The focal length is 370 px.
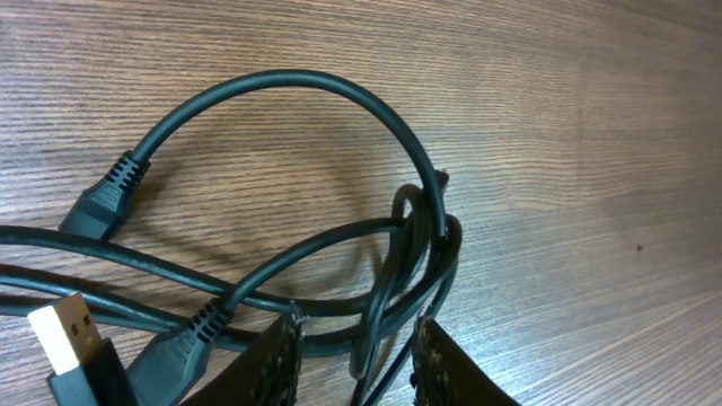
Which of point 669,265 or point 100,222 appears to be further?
point 669,265

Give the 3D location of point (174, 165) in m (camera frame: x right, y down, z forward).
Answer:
(-0.077, -0.016, 0.149)

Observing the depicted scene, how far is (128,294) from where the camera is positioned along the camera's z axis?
14.4 centimetres

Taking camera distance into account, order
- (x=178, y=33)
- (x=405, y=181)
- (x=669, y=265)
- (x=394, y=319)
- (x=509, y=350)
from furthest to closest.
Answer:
(x=669, y=265) > (x=509, y=350) > (x=405, y=181) > (x=178, y=33) > (x=394, y=319)

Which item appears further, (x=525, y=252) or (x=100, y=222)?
(x=525, y=252)

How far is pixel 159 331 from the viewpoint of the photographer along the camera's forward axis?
14.3 centimetres

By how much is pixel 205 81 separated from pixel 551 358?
0.916ft

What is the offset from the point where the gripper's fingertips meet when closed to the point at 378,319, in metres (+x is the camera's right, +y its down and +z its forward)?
(0.006, 0.003, 0.020)

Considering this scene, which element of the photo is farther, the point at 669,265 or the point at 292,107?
the point at 669,265

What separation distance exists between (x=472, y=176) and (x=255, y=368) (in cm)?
18.3

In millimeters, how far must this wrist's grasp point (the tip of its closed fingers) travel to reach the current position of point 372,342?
25

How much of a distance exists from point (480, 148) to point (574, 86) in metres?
0.10

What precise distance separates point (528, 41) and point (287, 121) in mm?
172

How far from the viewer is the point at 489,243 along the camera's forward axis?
8.98 inches

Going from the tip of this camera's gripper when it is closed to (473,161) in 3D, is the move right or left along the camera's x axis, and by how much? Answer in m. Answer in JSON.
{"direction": "right", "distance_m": 0.068}

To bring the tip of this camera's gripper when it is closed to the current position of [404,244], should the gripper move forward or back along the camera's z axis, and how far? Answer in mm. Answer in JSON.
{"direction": "forward", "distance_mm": 38}

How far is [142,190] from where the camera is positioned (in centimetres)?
14.5

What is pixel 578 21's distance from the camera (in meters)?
0.26

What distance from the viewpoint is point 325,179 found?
7.04 inches

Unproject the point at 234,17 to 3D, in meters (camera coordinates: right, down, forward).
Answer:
(-0.055, -0.081, 0.157)

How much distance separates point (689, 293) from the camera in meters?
0.35

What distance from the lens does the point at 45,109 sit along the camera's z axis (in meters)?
0.13

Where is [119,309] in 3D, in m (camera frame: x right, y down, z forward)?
(-0.092, 0.040, 0.136)

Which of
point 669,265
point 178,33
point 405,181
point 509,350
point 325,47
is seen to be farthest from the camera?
point 669,265

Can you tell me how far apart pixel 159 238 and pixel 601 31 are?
0.32m

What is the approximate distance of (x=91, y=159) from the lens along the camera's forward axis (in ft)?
0.45

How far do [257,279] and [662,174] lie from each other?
35.7 centimetres
